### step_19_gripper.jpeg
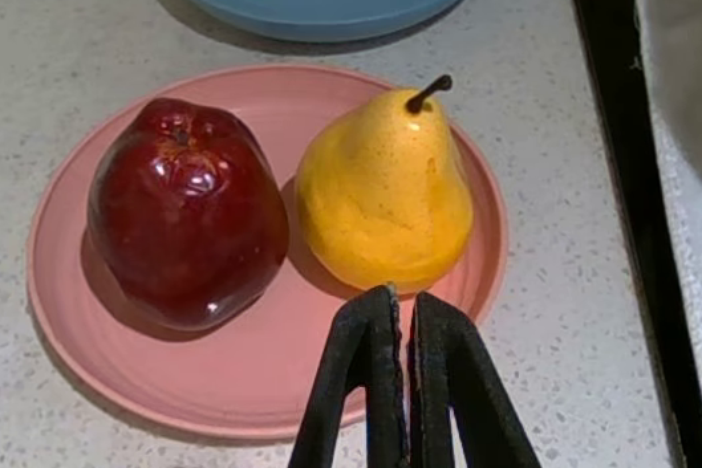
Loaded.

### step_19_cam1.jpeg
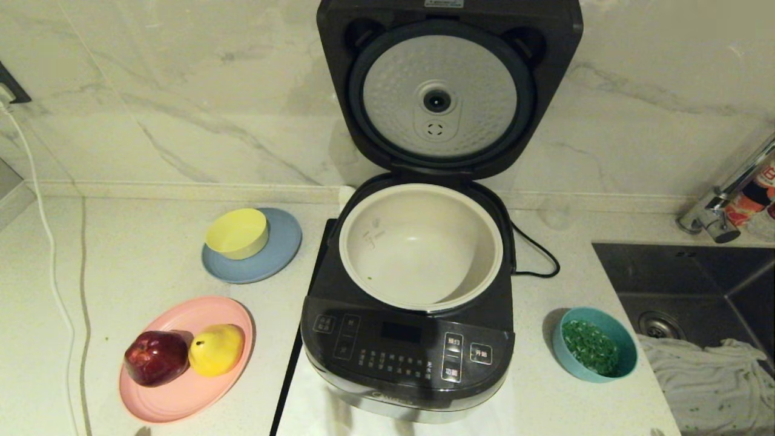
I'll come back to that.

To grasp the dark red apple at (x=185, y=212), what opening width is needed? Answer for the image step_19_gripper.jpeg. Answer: Approximately 7.3 cm.
